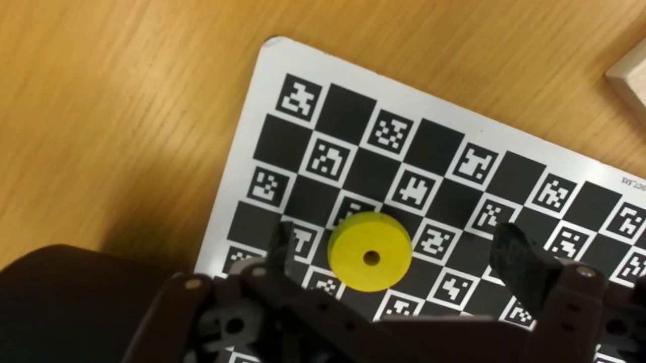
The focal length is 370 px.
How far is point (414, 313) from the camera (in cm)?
18.3
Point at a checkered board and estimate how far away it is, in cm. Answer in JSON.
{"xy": [353, 145], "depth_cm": 15.5}
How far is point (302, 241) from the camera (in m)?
0.168
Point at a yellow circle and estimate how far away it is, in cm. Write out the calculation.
Location: (369, 245)
Endpoints: (327, 251), (411, 251)
Apparent size = 411 - 327 = 84 px
Real size ≈ 3.6 cm
Distance = focal length * real size / apparent size = 370 * 3.6 / 84 = 15.9 cm
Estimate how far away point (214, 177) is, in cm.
16.9
